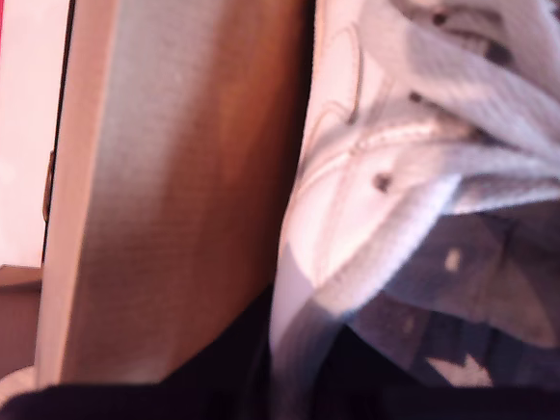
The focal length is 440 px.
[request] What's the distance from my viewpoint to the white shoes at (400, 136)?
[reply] 0.085m
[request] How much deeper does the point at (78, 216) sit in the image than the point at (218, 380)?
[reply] 0.032m
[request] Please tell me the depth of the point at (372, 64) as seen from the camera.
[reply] 0.091m
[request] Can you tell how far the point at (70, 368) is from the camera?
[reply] 0.118m
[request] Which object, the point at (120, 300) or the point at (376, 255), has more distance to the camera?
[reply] the point at (120, 300)
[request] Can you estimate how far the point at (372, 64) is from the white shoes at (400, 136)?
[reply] 0.018m
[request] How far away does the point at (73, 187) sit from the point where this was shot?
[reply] 0.116m
